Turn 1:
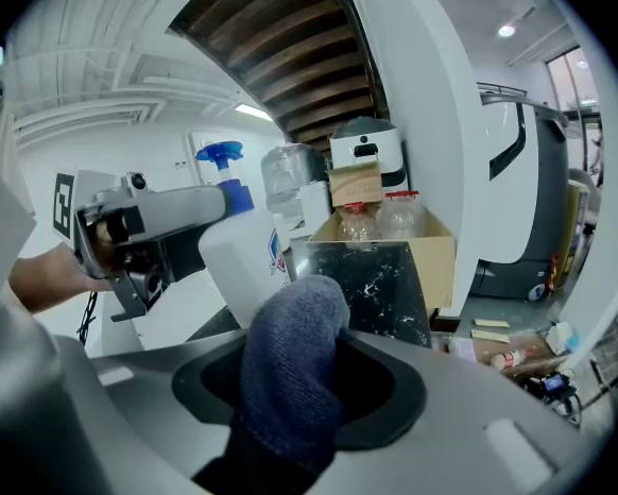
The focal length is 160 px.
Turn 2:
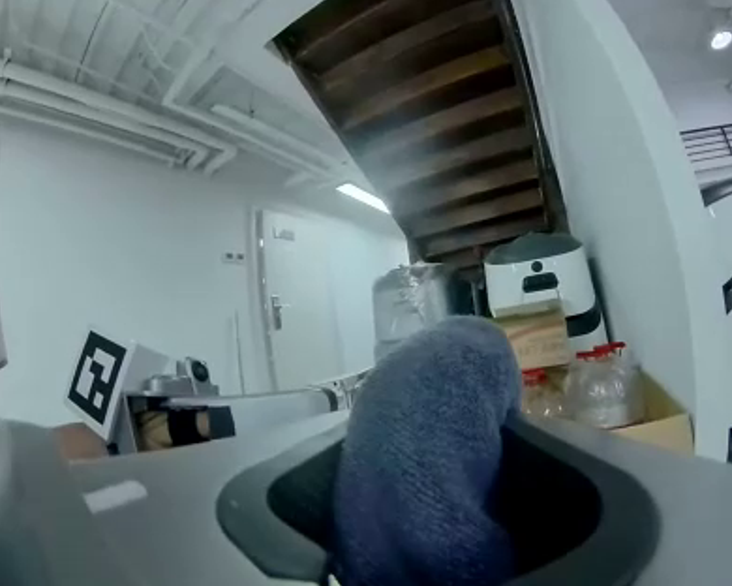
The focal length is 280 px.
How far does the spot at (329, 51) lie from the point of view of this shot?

139.3 centimeters

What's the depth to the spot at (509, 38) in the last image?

102.9 centimeters

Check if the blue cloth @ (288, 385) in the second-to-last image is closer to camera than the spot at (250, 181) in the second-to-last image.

yes

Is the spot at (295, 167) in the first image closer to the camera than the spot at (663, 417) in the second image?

no

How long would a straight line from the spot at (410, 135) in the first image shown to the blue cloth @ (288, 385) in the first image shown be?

138.2 centimeters

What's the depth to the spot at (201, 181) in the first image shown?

208.4 centimeters

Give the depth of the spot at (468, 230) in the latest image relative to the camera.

233.7 centimeters

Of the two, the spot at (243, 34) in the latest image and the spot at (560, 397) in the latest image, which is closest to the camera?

the spot at (560, 397) in the latest image

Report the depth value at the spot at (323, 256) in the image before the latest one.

35.1 centimeters

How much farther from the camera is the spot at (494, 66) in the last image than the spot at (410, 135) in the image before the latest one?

29.2 centimeters

